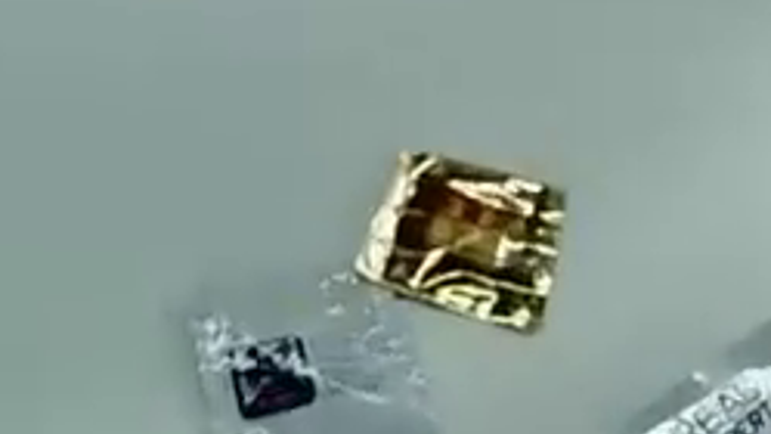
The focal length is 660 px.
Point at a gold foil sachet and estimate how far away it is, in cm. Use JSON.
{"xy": [459, 234], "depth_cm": 22.1}
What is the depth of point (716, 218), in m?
0.233
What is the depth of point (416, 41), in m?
0.287
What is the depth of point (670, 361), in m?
0.194
